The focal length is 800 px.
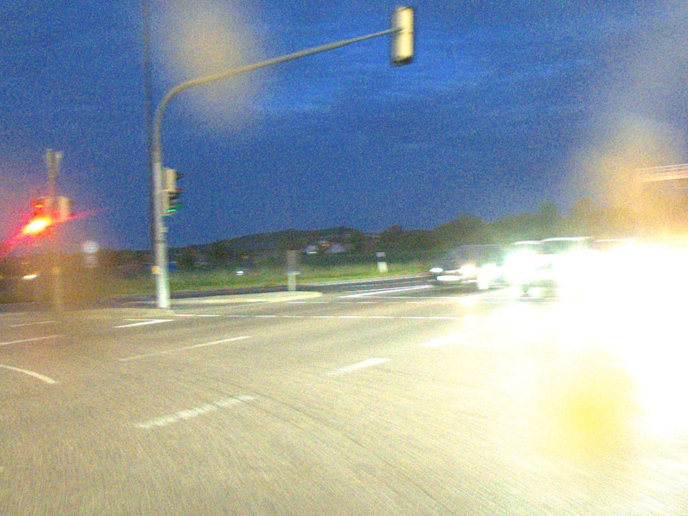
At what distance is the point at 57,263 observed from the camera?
20894 mm

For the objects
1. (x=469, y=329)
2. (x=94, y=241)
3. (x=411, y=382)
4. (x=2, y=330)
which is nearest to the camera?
(x=411, y=382)

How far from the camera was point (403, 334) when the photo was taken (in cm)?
1436

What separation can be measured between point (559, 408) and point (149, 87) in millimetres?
29039

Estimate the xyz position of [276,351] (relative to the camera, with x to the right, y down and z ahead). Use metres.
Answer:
(-1.03, 1.37, 12.30)

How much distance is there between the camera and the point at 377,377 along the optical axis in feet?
31.4

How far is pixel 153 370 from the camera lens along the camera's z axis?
427 inches

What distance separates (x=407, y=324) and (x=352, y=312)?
3.23 meters

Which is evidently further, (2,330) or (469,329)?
(2,330)

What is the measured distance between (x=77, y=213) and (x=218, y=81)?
5.13 metres

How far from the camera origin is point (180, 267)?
122ft

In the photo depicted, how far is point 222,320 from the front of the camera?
17562 mm

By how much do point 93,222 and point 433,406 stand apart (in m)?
32.3

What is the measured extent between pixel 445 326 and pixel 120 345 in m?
5.88

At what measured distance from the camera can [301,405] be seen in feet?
26.5

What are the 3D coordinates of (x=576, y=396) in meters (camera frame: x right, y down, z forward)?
(2.33, 1.33, 7.90)

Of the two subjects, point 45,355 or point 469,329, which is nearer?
point 45,355

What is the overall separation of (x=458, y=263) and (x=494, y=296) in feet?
10.8

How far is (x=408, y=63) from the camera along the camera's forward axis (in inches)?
728

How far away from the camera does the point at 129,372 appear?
1072 centimetres

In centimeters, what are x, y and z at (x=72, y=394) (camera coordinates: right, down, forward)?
(-310, 148, 928)

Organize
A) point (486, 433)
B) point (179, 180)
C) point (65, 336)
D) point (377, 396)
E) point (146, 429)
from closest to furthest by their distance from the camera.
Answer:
point (486, 433), point (146, 429), point (377, 396), point (65, 336), point (179, 180)

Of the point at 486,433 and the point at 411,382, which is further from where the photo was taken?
the point at 411,382
